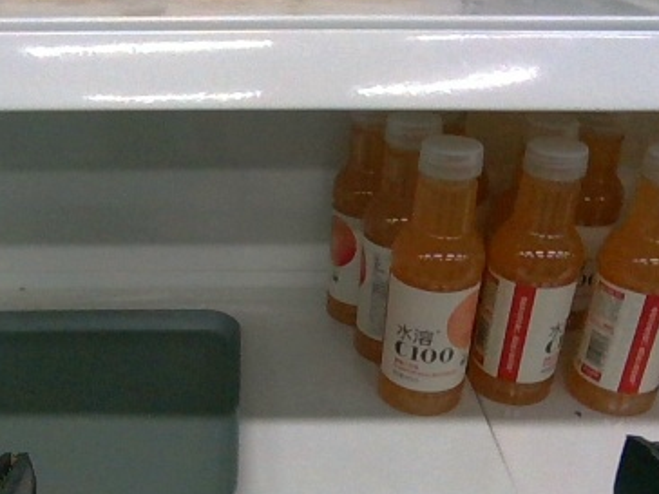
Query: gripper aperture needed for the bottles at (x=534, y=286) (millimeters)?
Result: 65 mm
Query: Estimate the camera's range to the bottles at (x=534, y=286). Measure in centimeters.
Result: 49.2 cm
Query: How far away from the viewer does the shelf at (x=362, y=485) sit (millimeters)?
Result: 466 mm
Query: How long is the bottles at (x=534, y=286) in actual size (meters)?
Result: 0.197 m
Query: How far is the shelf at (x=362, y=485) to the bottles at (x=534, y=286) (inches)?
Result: 7.0 in
